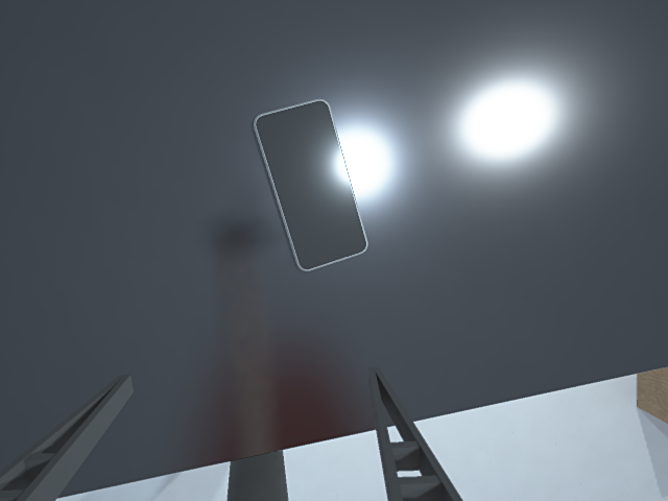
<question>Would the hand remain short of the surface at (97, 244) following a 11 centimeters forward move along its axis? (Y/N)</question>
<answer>Y</answer>
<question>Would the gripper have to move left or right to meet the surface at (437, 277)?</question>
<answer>right</answer>
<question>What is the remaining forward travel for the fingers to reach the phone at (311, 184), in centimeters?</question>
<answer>~26.9 centimeters</answer>
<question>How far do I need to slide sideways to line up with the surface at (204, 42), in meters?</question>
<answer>0.081 meters to the left</answer>
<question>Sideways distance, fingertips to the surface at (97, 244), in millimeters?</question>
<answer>174 millimeters to the left</answer>
